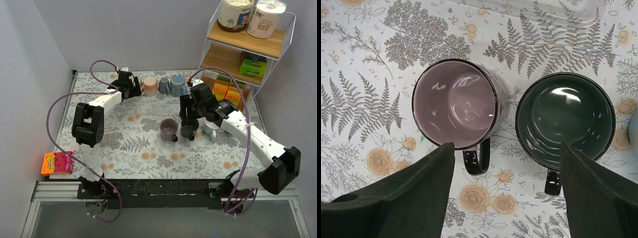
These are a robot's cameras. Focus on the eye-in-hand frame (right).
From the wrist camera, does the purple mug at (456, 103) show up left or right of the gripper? Left
